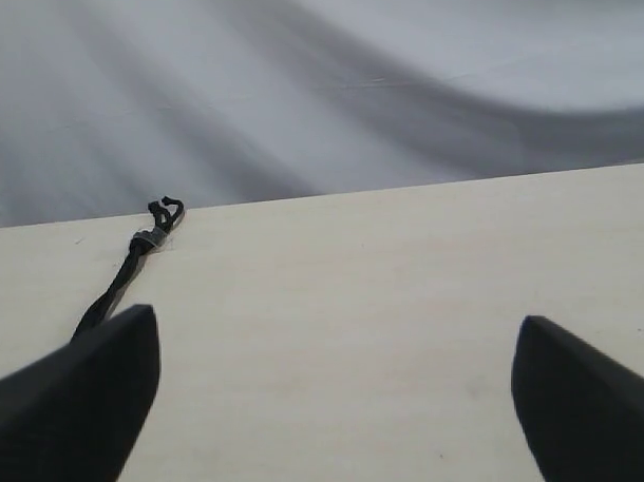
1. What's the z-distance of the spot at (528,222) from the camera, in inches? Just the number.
23.0
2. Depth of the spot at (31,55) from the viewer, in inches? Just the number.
38.1
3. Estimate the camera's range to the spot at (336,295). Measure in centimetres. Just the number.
50.9
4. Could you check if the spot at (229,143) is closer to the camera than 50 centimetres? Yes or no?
no
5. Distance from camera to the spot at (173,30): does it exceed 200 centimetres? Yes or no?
no
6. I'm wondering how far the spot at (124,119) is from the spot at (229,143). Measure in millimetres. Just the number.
212
